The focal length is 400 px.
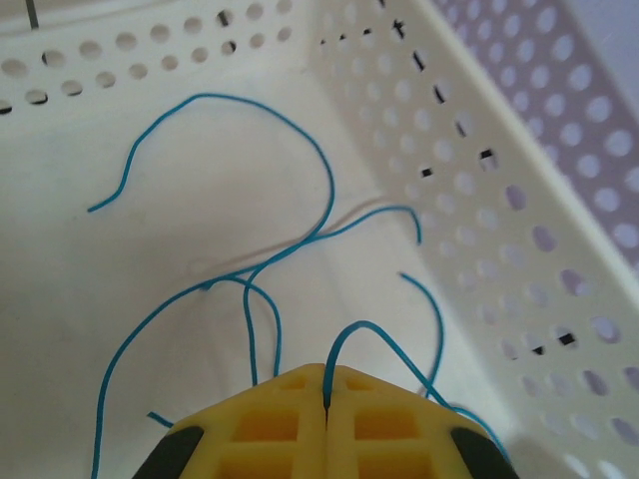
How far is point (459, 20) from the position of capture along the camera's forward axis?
8.22 inches

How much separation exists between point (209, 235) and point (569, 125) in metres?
0.15

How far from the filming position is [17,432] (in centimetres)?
14.2

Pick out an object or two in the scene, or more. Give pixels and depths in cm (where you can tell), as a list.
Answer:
- blue cable (301, 130)
- white basket (469, 209): 14.4 cm

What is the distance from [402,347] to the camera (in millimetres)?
168

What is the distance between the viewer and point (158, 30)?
0.559ft

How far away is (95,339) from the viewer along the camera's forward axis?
0.16 metres

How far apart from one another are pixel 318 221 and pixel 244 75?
0.289 ft

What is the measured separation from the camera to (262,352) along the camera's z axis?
162 mm

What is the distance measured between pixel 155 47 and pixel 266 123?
59 millimetres

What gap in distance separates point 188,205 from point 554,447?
0.18m

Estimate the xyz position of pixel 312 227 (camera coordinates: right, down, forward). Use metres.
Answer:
(-0.003, -0.007, 0.184)

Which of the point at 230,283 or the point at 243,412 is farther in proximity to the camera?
the point at 230,283

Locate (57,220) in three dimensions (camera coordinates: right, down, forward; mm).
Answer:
(-114, -10, 172)

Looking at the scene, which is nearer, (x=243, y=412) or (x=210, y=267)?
(x=243, y=412)

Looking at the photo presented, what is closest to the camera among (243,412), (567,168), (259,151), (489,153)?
(243,412)

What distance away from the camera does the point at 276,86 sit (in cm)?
20.8

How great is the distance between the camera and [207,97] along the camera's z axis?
0.20m
